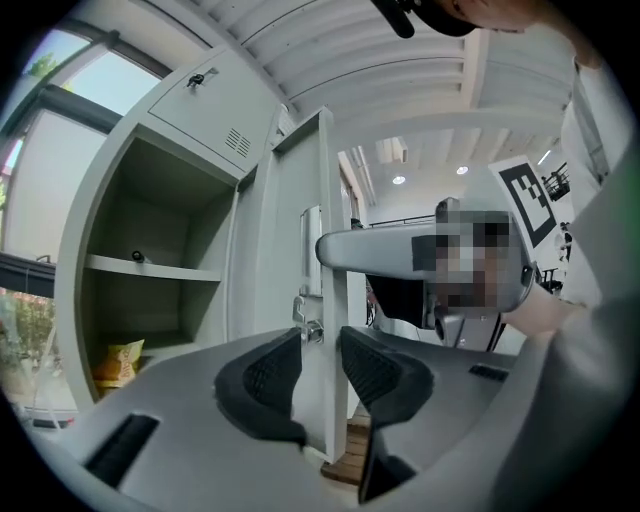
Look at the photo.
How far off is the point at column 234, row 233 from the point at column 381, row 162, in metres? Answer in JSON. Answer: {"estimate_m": 5.820}
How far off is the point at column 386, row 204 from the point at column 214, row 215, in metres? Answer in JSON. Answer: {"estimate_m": 6.686}
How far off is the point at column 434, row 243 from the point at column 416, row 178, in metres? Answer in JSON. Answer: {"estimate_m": 7.105}
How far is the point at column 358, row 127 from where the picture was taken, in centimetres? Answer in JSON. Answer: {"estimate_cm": 126.0}
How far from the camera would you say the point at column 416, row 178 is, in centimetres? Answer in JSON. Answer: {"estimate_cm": 516.3}
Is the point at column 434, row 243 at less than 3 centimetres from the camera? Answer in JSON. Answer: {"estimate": false}
